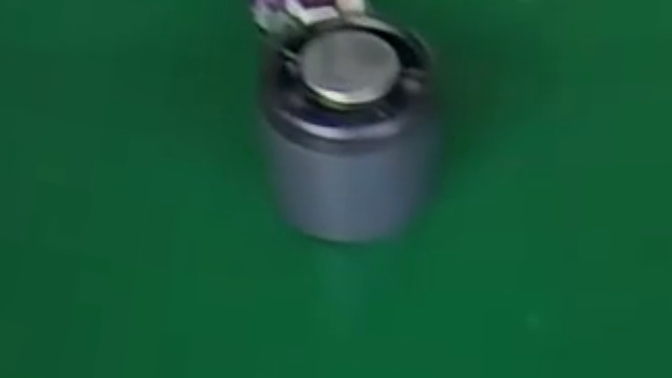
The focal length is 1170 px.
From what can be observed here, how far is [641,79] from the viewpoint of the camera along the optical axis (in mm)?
718

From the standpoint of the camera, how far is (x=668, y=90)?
28.09 inches

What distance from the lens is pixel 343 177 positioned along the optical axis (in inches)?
14.60

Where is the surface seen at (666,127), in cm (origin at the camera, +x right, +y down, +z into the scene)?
(20.2, -3.7, 72.1)

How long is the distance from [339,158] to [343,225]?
0.026 meters

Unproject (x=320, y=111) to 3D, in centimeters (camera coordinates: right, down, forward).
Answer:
(-0.5, -2.4, 36.0)

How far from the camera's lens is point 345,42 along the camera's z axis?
0.366 metres

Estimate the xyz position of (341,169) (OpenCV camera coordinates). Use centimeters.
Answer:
(0.2, -0.6, 36.9)

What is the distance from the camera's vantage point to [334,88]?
36.0 cm

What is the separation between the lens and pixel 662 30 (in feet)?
2.321

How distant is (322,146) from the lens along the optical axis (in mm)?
362

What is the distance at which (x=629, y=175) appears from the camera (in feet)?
2.386

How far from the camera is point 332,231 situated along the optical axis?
383 millimetres
